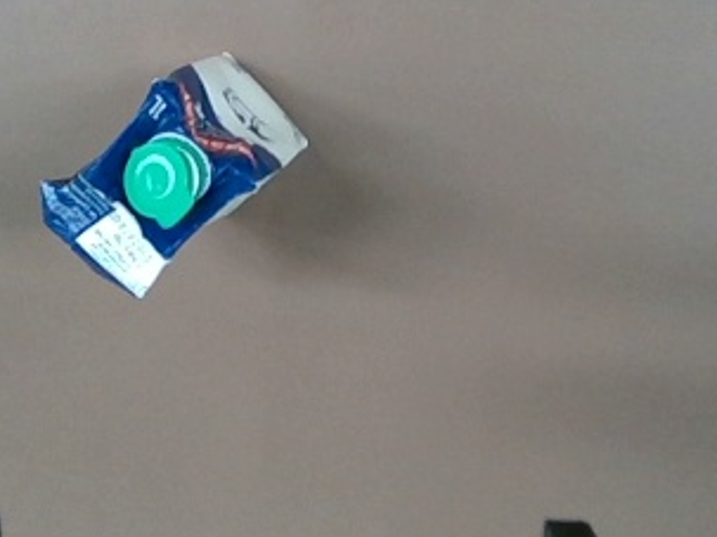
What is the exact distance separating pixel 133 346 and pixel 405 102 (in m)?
0.236

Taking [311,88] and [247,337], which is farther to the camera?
[247,337]

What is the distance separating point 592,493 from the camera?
24.09 inches

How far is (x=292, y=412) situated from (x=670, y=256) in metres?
0.260

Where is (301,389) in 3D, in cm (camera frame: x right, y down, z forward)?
(-3.7, 7.8, 60.2)

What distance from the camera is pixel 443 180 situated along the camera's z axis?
1.845 ft

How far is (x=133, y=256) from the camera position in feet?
1.233

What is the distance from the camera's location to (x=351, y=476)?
61.6 centimetres

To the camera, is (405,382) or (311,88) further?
(405,382)

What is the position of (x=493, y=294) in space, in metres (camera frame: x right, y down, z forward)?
(0.084, 0.016, 0.580)

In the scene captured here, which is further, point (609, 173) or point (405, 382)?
point (405, 382)

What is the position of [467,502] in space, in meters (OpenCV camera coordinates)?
(0.072, 0.154, 0.617)

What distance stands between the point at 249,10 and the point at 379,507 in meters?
0.333

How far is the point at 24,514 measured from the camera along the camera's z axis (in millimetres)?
634

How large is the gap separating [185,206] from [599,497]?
0.378 m

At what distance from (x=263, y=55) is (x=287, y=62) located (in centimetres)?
1.5

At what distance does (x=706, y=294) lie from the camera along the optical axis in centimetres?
57.4

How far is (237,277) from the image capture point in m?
0.584

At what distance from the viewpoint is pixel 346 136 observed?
558 mm

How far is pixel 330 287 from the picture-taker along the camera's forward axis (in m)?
0.583

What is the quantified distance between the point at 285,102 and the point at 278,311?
0.133m
